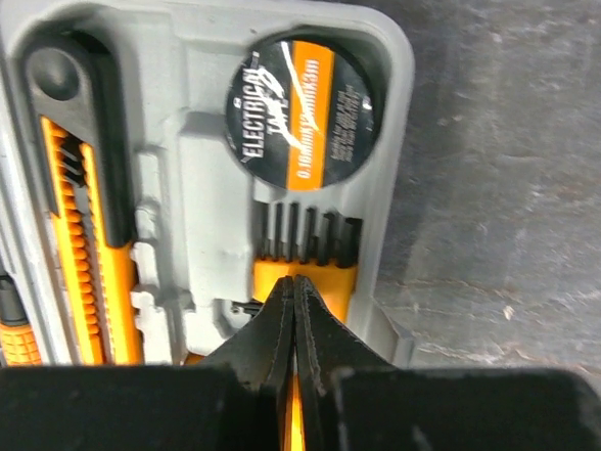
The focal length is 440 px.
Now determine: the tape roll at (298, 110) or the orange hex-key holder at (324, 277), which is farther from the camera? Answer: The farther one is the orange hex-key holder.
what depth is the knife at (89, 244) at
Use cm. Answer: 15.5 centimeters from the camera.
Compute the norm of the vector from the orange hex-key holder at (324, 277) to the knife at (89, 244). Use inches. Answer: Just about 3.3 inches.
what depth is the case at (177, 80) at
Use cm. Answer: That's 13.2 centimeters.
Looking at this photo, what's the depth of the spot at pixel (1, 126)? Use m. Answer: About 0.137 meters.
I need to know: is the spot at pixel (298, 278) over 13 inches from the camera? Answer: no
